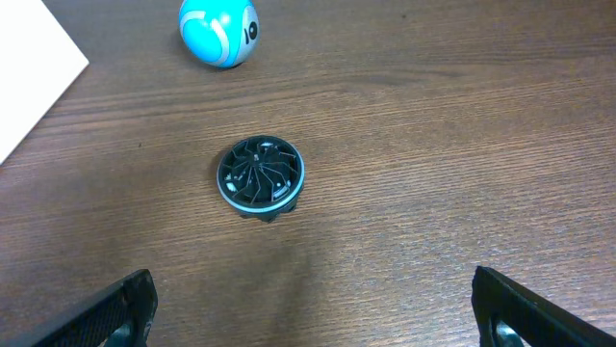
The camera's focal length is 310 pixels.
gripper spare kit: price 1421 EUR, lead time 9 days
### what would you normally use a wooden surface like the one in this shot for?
A flat wooden surface like this is normally used for putting things on or working at.

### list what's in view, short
Blue and white ball-like object, black finned disc, white flat item, wooden surface, dark gripper tips

### Is the black finned disc at (x=261, y=178) nearer to the camera than the spot at pixel (x=73, y=52), or the other way round?
the black finned disc at (x=261, y=178)

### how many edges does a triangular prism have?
9 edges

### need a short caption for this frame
Gripper view over a wooden surface

### What's the z-distance of the ball at (x=218, y=32) from the camera, in cm?
22.2 centimetres

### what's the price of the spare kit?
1421 EUR

